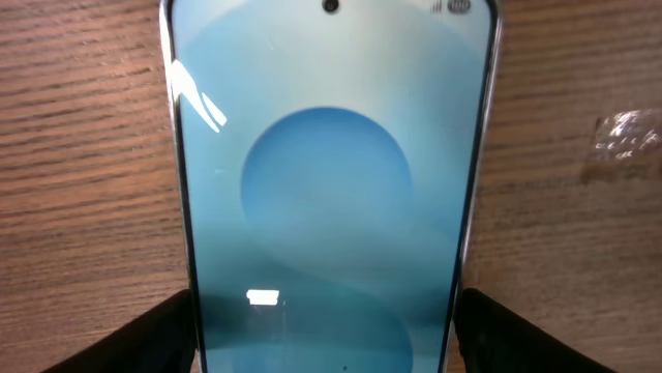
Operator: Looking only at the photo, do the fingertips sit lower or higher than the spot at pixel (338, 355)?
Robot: higher
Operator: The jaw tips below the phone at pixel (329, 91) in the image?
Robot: yes
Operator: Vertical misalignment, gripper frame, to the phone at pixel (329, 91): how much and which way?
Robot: 59mm up
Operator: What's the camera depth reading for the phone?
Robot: 72mm
